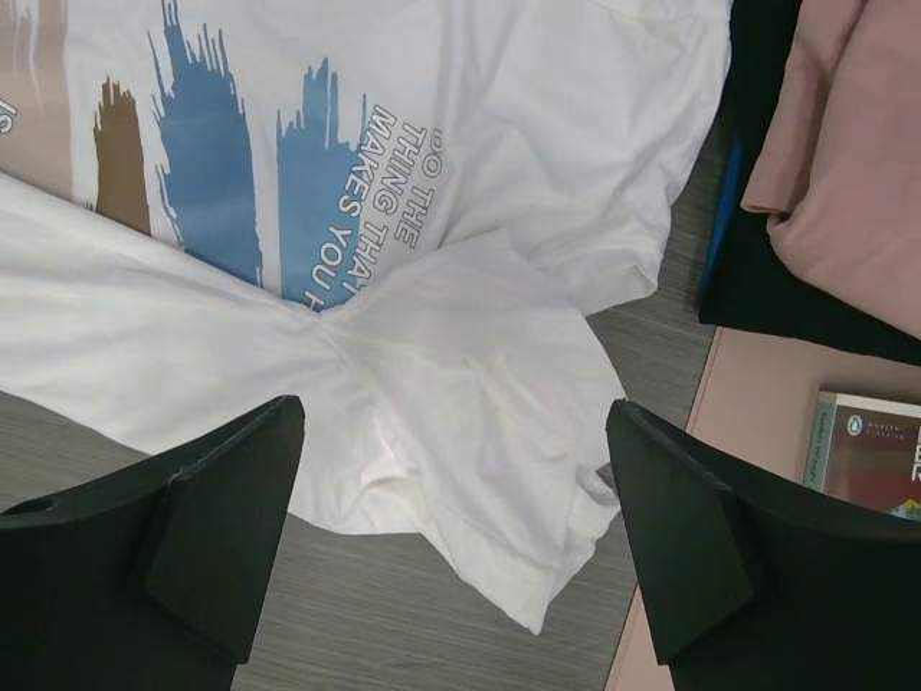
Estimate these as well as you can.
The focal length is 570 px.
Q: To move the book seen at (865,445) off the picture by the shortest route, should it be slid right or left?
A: Right.
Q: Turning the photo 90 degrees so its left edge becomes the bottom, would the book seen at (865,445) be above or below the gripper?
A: Above.
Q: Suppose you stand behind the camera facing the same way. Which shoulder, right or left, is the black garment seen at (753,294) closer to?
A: Right.
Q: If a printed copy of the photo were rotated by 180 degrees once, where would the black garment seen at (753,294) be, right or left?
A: Left.
